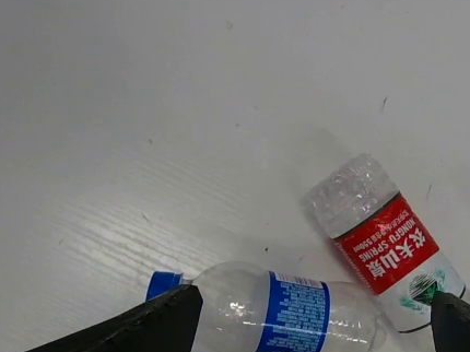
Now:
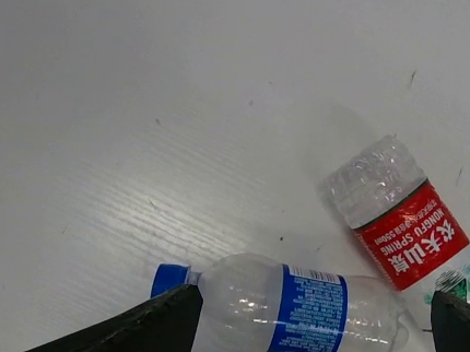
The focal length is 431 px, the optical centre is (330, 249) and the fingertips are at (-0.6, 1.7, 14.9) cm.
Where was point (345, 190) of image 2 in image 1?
[326, 203]
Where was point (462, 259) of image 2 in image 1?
[433, 264]
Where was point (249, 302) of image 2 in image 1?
[239, 306]
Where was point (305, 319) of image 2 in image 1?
[291, 320]
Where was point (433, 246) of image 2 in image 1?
[406, 252]
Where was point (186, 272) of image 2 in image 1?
[179, 279]
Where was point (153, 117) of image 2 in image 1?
[145, 137]
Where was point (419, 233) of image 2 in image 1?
[393, 240]
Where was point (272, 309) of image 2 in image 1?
[259, 314]
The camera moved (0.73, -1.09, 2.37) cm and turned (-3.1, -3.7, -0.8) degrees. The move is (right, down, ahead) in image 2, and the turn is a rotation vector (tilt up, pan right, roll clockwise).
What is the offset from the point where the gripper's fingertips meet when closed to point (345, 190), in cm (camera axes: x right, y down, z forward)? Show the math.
Match in image 1: (326, 203)
Lens distortion: small
Without the rotation = (326, 203) rotated by (3.1, 3.7, 0.8) degrees = (355, 179)
Parallax in y = 179 - 190 = -11 px
Pixels from centre = 179 - 249 = -70 px
Depth = (focal length * move down - pixels from centre * move ahead) / parallax = (431 * (-1.09) - (-70) * 2.37) / (-11) = (-469.79 - (-165.9)) / (-11) = -303.89 / (-11) = 27.6 cm
Right of the camera = (x - centre x) * depth / focal length = (345 - 330) * 27.6 / 431 = 1.0 cm
Down from the camera = (y - centre y) * depth / focal length = (190 - 249) * 27.6 / 431 = -3.8 cm
Offset = (right, down, depth) - fingertips = (1.0, -3.8, 27.6) - (-0.6, 1.7, 14.9) = (1.6, -5.5, 12.7) cm
Is that point where the fingertips would close? no
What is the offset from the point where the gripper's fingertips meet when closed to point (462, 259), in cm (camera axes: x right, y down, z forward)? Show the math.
Match in image 1: (433, 264)
Lens distortion: small
Without the rotation = (433, 264) rotated by (3.1, 3.7, 0.8) degrees = (463, 242)
Parallax in y = 242 - 259 = -17 px
Pixels from centre = 242 - 249 = -7 px
Depth = (focal length * move down - pixels from centre * move ahead) / parallax = (431 * (-1.09) - (-7) * 2.37) / (-17) = (-469.79 - (-16.59)) / (-17) = -453.2 / (-17) = 26.7 cm
Right of the camera = (x - centre x) * depth / focal length = (462 - 330) * 26.7 / 431 = 8.2 cm
Down from the camera = (y - centre y) * depth / focal length = (259 - 249) * 26.7 / 431 = 0.6 cm
Offset = (right, down, depth) - fingertips = (8.2, 0.6, 26.7) - (-0.6, 1.7, 14.9) = (8.8, -1.1, 11.8) cm
Is that point where the fingertips would close? no
